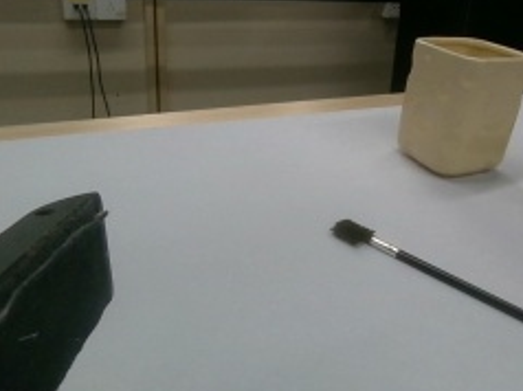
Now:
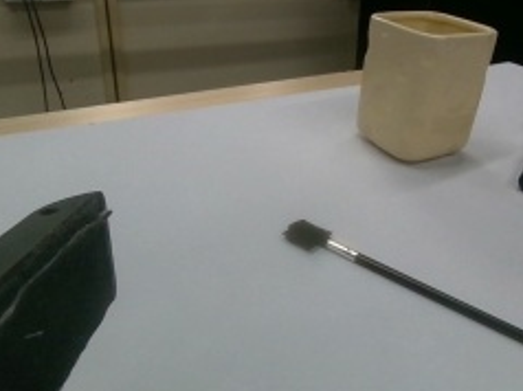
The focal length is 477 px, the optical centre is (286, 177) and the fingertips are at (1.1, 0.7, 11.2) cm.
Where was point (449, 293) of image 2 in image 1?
[483, 289]
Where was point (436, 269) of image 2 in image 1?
[472, 268]
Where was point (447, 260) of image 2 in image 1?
[481, 261]
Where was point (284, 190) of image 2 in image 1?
[327, 195]
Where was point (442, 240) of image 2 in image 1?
[477, 245]
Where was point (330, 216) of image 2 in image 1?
[373, 218]
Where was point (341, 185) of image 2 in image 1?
[382, 192]
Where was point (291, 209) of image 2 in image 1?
[335, 211]
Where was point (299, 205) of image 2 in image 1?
[343, 208]
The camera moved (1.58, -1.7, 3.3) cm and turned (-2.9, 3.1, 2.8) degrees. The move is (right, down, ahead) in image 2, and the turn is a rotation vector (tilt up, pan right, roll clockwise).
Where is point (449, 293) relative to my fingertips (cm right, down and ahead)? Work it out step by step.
Same point in image 1: (483, 289)
Lens distortion: small
Without the rotation = (483, 289) rotated by (2.9, -3.1, -2.8) degrees = (456, 253)
Disparity in y = 253 - 293 = -40 px
Pixels from centre = 253 - 177 = 76 px
Depth = (focal length · move down - pixels from centre · move ahead) / disparity = (477 · (-1.7) - 76 · 3.3) / (-40) = (-810.9 - 250.8) / (-40) = -1061.7 / (-40) = 26.5 cm
Right of the camera = (x - centre x) · depth / focal length = (449 - 286) · 26.5 / 477 = 9.1 cm
Down from the camera = (y - centre y) · depth / focal length = (293 - 177) · 26.5 / 477 = 6.4 cm
Offset = (right, down, depth) - fingertips = (9.1, 6.4, 26.5) - (1.1, 0.7, 11.2) = (8.0, 5.7, 15.3) cm
Would closing now pinch that exact spot? no
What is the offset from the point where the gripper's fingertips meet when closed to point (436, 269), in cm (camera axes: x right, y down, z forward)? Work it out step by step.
Same point in image 1: (472, 268)
Lens distortion: small
Without the rotation = (472, 268) rotated by (2.9, -3.1, -2.8) degrees = (445, 233)
Disparity in y = 233 - 269 = -36 px
Pixels from centre = 233 - 177 = 56 px
Depth = (focal length · move down - pixels from centre · move ahead) / disparity = (477 · (-1.7) - 56 · 3.3) / (-36) = (-810.9 - 184.8) / (-36) = -995.7 / (-36) = 27.7 cm
Right of the camera = (x - centre x) · depth / focal length = (436 - 286) · 27.7 / 477 = 8.7 cm
Down from the camera = (y - centre y) · depth / focal length = (269 - 177) · 27.7 / 477 = 5.3 cm
Offset = (right, down, depth) - fingertips = (8.7, 5.3, 27.7) - (1.1, 0.7, 11.2) = (7.6, 4.6, 16.5) cm
Would closing now pinch that exact spot? no
